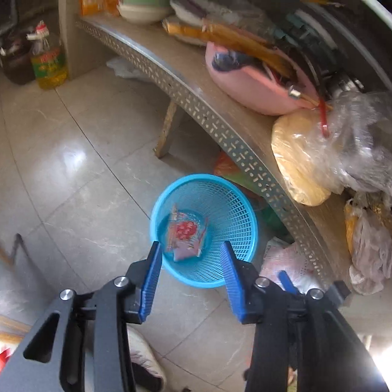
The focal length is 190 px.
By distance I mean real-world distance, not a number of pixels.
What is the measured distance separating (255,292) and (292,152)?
10.55 inches

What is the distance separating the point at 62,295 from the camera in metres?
0.058

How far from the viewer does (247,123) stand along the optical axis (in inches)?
11.82

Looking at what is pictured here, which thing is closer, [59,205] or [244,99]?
[244,99]

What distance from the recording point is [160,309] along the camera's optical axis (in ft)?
1.565

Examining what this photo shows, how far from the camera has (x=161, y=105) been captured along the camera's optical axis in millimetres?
698

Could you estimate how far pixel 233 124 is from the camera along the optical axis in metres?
0.291

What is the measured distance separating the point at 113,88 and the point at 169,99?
0.838ft

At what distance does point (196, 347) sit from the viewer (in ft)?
1.525

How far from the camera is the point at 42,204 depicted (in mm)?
443

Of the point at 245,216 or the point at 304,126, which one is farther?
the point at 245,216

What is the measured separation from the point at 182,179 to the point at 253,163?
0.504 feet

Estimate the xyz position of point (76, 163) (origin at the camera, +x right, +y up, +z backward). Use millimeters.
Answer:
(-398, 112, -522)

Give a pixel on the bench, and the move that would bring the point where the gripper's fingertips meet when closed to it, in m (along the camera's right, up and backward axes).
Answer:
(219, 126), offset (0.047, 0.160, -0.179)

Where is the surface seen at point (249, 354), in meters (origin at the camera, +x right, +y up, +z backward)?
(0.222, -0.615, -0.507)

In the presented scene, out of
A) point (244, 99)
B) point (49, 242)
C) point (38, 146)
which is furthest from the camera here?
point (38, 146)

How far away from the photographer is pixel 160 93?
71.7 centimetres

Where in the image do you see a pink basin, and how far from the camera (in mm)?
(252, 85), 238 mm

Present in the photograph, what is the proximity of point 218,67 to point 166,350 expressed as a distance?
69.4 centimetres
